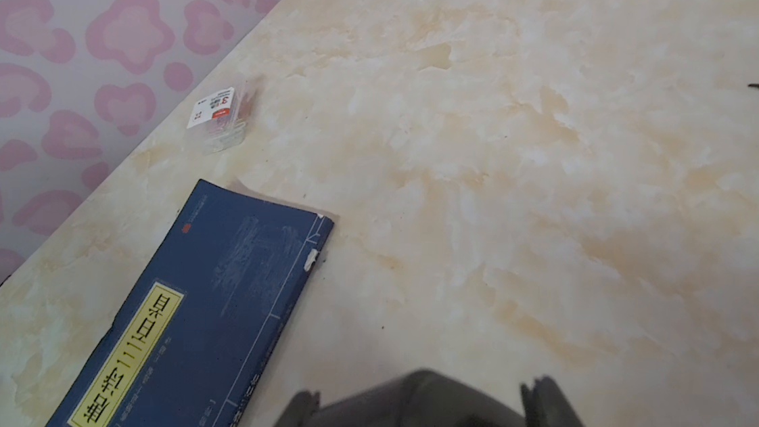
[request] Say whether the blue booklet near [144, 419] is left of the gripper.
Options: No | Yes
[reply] Yes
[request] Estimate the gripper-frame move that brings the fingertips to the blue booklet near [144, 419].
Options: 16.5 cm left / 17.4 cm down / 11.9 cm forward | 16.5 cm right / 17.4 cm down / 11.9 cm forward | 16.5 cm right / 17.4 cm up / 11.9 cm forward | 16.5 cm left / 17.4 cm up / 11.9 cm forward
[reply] 16.5 cm left / 17.4 cm down / 11.9 cm forward
